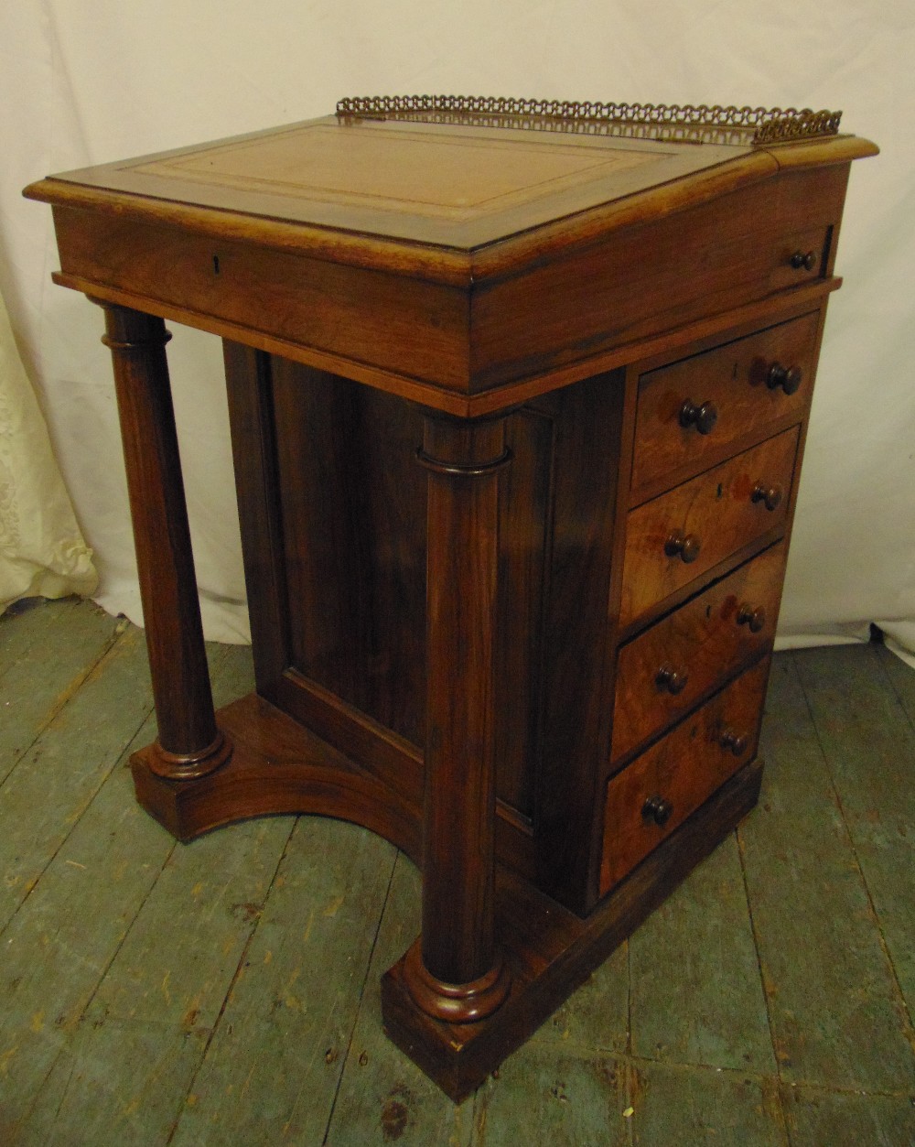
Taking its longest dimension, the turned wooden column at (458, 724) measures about 0.48 metres.
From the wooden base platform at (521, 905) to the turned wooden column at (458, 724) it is 0.30 metres.
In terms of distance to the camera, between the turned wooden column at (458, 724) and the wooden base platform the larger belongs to the wooden base platform.
